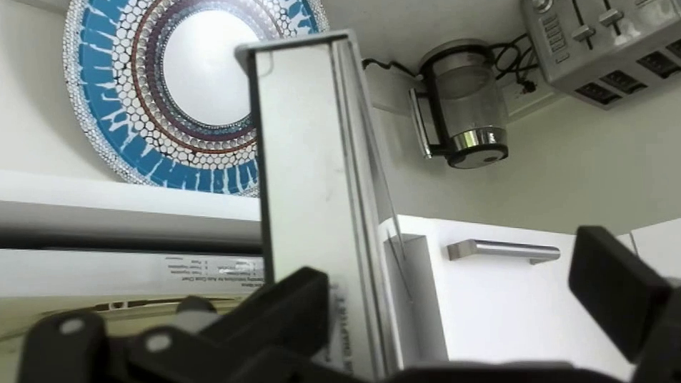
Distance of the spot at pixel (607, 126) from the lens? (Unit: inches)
44.4
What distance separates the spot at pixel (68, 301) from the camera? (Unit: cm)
33.6
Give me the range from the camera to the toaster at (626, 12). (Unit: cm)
84.8
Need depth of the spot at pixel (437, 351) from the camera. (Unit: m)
0.491
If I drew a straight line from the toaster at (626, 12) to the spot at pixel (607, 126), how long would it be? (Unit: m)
0.336
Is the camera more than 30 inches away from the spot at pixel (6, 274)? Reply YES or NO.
NO
